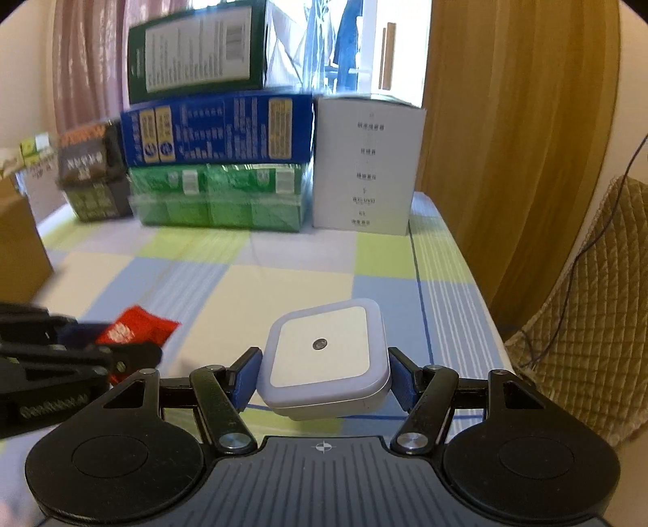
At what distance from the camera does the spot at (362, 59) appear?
116.7 centimetres

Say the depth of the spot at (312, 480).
4.6 centimetres

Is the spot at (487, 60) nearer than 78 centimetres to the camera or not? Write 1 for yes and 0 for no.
1

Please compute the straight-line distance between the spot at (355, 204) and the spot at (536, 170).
44.7 centimetres

